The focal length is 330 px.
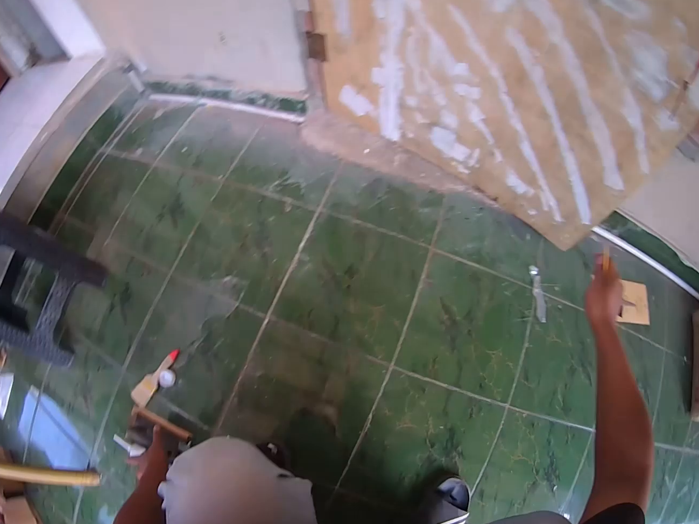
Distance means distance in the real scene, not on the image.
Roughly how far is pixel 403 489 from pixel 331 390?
0.923 ft

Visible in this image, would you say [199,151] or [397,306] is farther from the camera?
[199,151]

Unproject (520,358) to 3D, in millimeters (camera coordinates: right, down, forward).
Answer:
(423, 228, 709)

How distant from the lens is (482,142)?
2.276 feet

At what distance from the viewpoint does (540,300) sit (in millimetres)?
760

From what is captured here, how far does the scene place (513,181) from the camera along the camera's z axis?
2.372 ft

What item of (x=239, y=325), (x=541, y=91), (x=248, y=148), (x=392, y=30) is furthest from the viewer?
(x=248, y=148)

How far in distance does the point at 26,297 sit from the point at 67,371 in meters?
0.394

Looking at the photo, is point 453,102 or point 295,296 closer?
point 453,102

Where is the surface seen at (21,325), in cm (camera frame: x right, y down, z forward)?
(-117.9, 22.7, 73.9)

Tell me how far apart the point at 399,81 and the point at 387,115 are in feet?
0.427

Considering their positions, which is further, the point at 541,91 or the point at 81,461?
the point at 81,461

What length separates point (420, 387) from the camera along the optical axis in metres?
0.692

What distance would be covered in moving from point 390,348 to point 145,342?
0.611m

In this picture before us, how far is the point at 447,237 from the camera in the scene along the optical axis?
0.821 m

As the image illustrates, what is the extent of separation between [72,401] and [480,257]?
1.227m

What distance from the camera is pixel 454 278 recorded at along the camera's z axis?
784mm

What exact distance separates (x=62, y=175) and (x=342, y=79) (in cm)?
102.0

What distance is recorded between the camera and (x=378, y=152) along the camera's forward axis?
2.914ft

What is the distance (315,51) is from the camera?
2.418 feet

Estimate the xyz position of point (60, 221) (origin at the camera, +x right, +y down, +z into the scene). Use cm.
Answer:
(-101.9, -15.3, 84.4)

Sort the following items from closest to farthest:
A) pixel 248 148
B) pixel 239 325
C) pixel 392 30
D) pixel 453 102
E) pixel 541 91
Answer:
pixel 541 91 → pixel 392 30 → pixel 453 102 → pixel 239 325 → pixel 248 148

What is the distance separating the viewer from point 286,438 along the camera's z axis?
63.8cm
